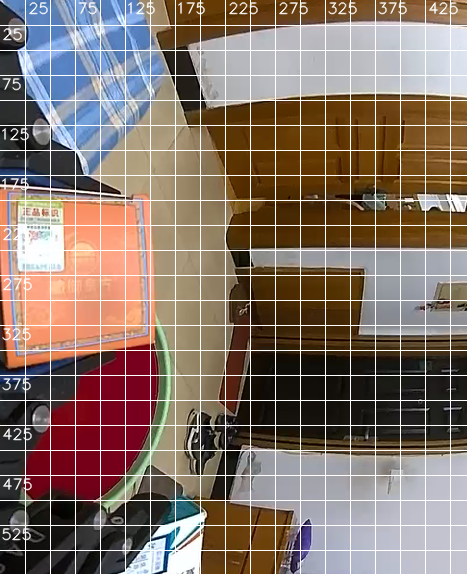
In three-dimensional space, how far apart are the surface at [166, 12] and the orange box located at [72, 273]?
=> 1.95 m
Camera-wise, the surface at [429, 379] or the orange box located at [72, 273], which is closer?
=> the orange box located at [72, 273]
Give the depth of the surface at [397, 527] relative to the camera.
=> 1.72 m
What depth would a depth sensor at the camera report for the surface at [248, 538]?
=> 1.46 m
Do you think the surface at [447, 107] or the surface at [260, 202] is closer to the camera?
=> the surface at [447, 107]
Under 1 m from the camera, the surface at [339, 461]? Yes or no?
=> no
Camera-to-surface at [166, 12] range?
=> 1.41 m
